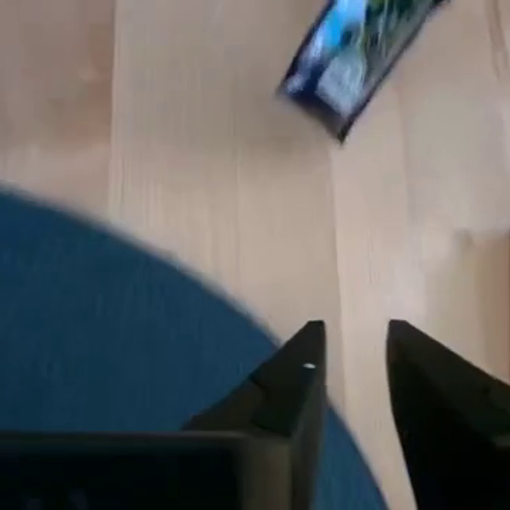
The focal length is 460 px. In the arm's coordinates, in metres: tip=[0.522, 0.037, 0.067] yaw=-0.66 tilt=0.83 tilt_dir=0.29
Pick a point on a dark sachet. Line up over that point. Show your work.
Dark sachet: at (363, 33)
Going straight down, the gripper lands at: (243, 359)
Error right in the picture ≈ 0.013 m
Error up in the picture ≈ 0.105 m
Picture right, in the arm's axes = (cos(yaw), sin(yaw)) = (cos(-0.66), sin(-0.66)) = (0.790, -0.613)
Picture up, in the arm's axes = (-sin(yaw), cos(yaw)) = (0.613, 0.790)
Move = error right · picture right + error up · picture up = 0.013 · (0.790, -0.613) + 0.105 · (0.613, 0.790) = (0.075, 0.075) m
Target = tip + move = (0.522, 0.037) + (0.075, 0.075) = (0.597, 0.112) m
Length of the move = √(0.075² + 0.075²) = 0.106 m
Lined up already (within 0.02 m)? 0.106 ≥ 0.02, so no
